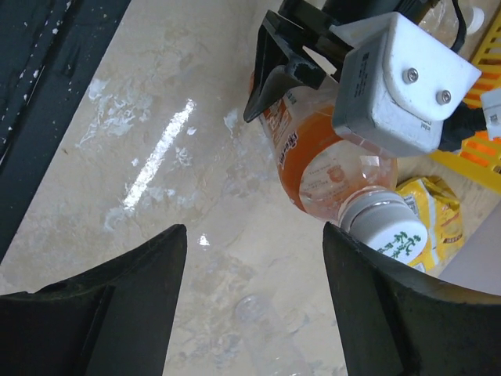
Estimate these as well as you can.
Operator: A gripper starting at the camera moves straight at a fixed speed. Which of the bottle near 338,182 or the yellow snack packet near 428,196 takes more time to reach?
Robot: the yellow snack packet
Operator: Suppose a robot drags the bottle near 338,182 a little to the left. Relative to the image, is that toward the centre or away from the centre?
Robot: toward the centre
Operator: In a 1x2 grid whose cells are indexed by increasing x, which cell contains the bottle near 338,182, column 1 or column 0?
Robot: column 1
